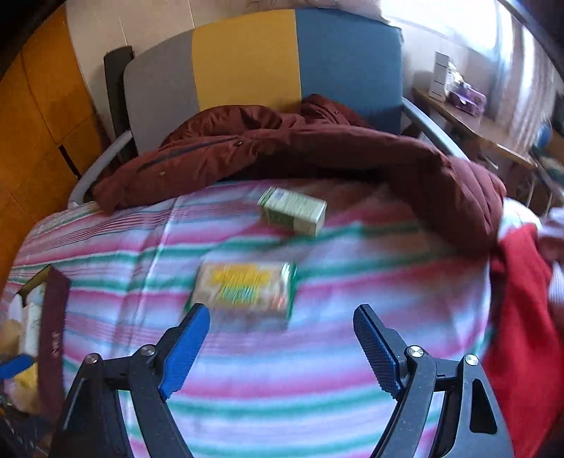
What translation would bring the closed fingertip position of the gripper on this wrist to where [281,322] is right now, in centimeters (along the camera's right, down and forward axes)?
(-0.1, 3.7, 7.1)

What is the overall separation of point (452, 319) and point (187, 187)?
15.67 inches

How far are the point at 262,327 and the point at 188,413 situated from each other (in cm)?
12.0

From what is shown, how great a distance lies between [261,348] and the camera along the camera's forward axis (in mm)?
187

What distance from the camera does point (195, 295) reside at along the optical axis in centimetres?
20.4

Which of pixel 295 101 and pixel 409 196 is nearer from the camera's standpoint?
pixel 409 196

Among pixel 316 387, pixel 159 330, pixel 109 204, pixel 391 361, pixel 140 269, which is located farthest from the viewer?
pixel 109 204

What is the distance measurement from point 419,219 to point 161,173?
1.239 ft

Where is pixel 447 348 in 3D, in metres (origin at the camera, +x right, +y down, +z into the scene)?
(0.178, 0.109, 0.161)

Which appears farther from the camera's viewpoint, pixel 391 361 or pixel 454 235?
pixel 454 235

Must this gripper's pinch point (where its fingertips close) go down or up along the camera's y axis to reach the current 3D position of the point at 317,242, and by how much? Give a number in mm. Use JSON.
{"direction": "up", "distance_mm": 41}

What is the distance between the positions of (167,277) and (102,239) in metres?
0.192

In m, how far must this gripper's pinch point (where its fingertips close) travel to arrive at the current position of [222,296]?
0.092

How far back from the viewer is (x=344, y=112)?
586mm

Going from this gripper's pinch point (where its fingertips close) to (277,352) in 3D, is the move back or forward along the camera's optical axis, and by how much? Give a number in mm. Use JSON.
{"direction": "forward", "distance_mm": 55}

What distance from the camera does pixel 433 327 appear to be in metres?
0.178

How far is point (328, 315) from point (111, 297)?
11.12 inches

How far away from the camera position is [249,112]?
0.364m

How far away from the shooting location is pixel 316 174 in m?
0.307

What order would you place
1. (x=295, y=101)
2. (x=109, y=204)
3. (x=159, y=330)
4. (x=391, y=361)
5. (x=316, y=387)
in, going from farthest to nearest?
(x=295, y=101), (x=109, y=204), (x=159, y=330), (x=316, y=387), (x=391, y=361)

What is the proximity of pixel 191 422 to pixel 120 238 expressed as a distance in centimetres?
28.8

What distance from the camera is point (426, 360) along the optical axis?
6.2cm

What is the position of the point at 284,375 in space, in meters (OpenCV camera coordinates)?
(0.003, 0.116, 0.171)

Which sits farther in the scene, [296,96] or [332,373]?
[296,96]

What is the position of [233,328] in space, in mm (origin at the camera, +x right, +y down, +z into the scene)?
(-46, 80, 199)

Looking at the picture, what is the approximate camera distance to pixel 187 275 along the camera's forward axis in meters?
0.233

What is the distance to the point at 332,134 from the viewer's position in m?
0.240
